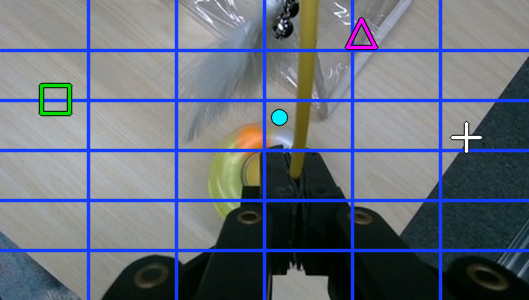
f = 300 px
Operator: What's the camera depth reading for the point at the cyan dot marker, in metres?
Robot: 0.285
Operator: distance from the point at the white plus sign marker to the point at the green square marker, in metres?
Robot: 0.400
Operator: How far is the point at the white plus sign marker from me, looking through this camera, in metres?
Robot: 0.291
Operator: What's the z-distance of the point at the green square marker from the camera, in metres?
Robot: 0.281
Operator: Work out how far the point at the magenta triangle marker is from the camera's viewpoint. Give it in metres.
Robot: 0.291
